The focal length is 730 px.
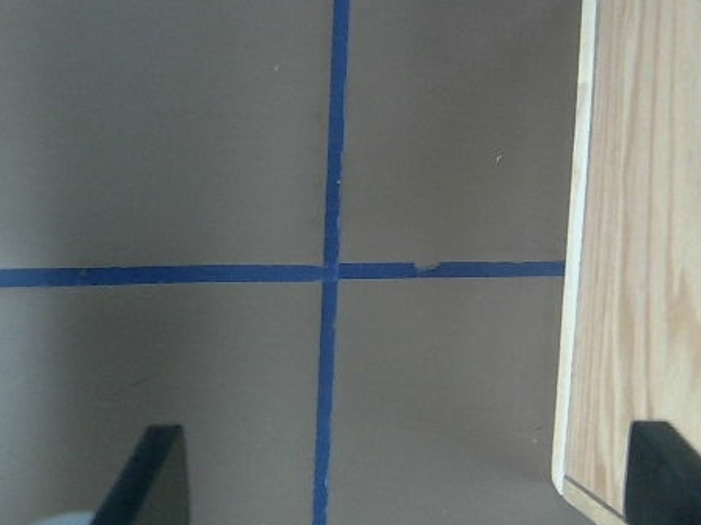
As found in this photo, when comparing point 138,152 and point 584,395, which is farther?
point 584,395

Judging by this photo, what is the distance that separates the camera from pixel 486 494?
48.6cm

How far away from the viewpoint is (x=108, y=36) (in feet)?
1.281

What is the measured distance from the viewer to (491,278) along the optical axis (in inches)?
18.39

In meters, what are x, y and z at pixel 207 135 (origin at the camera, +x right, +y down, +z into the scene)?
(-0.080, -0.071, 0.410)

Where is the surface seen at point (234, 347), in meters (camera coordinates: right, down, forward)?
(-0.068, 0.050, 0.429)

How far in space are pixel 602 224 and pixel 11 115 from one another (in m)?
0.338

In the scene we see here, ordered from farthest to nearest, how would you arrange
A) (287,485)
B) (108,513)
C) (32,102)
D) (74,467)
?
(287,485) > (74,467) > (32,102) > (108,513)

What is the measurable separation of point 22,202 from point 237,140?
0.390 feet

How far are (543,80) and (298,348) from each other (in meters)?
0.225

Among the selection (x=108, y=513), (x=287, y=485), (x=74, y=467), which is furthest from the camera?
(x=287, y=485)

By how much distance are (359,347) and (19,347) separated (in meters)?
0.192

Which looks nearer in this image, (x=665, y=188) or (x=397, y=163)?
(x=665, y=188)

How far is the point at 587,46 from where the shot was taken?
0.456 m

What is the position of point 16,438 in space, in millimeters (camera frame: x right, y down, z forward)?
(-184, 97, 404)

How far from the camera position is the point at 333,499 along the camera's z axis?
0.458 meters

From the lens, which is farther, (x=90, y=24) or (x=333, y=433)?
(x=333, y=433)

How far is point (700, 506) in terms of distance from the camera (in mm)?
114

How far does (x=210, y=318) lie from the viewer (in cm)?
42.3

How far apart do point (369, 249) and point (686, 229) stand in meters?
0.174

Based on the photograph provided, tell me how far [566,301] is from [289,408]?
193 millimetres

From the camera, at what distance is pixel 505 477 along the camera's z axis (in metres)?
0.488

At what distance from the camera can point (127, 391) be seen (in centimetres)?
41.6
